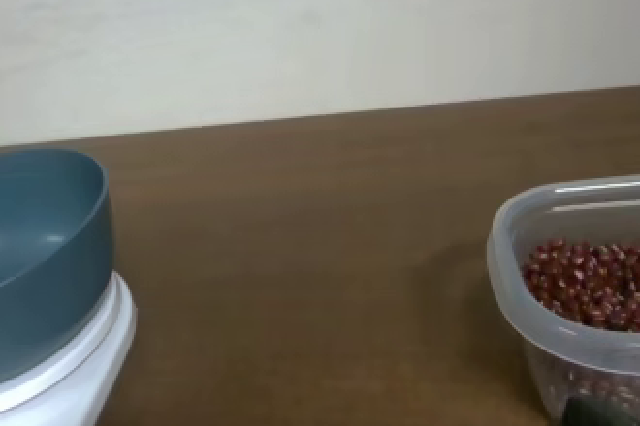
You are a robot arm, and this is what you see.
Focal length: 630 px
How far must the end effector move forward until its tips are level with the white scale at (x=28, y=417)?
Roughly 16.3 cm.
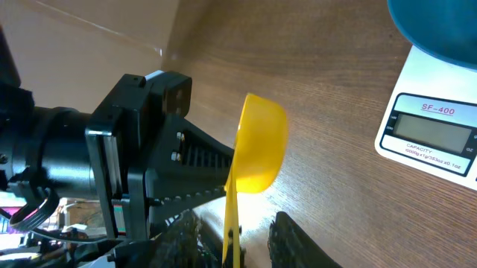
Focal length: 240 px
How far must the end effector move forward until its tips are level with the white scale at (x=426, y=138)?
Roughly 11.8 cm.
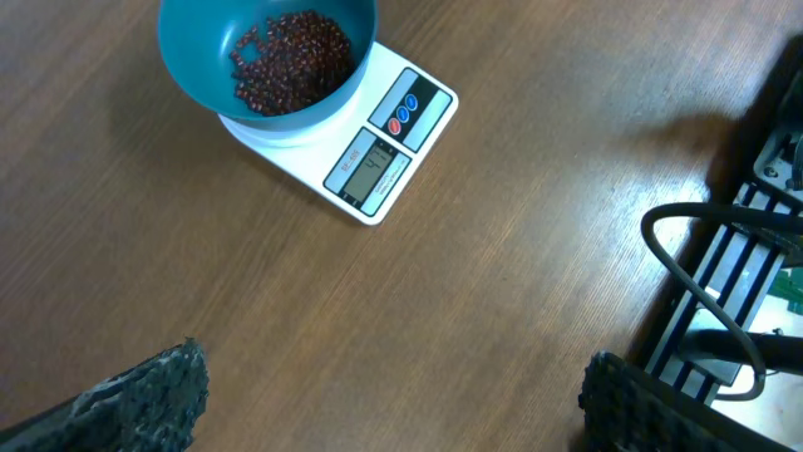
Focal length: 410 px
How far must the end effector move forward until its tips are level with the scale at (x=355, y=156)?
Roughly 29.6 cm.
